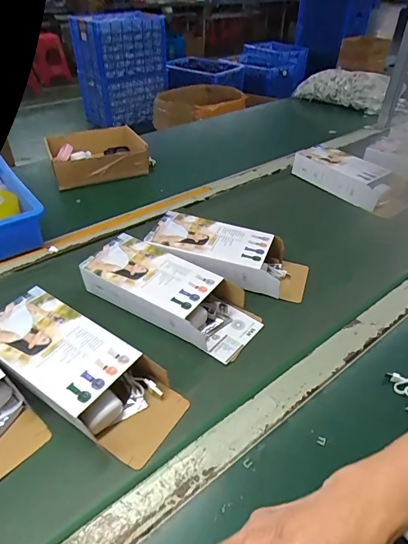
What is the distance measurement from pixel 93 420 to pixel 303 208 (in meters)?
0.65

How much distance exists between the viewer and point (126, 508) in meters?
0.35

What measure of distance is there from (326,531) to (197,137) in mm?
999

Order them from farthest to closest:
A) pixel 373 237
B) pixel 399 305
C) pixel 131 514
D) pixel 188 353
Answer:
pixel 373 237
pixel 399 305
pixel 188 353
pixel 131 514

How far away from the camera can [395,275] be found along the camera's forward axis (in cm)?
86.5

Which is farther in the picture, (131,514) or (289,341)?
(289,341)

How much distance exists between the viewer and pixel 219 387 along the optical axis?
1.498ft

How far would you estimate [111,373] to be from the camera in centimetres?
41.5

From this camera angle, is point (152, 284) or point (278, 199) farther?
point (278, 199)

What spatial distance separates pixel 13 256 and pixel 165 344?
31.0 centimetres

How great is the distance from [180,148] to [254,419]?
2.834 ft

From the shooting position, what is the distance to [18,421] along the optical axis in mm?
421

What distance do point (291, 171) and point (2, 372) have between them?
732 millimetres

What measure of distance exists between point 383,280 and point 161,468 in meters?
0.69

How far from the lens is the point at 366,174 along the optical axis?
30.87 inches

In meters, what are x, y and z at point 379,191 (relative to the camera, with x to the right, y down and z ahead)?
(0.354, -0.163, 0.772)

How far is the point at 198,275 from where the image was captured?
1.757 feet

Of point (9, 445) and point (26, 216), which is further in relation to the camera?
point (26, 216)

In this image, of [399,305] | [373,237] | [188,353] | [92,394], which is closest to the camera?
[92,394]

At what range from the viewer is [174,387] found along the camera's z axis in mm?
457

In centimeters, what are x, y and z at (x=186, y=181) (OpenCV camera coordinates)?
(-5.3, -27.5, 115.5)

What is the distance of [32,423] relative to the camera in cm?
42.1

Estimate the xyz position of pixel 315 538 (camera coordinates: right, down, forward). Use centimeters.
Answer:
(7.5, 17.8, 25.5)
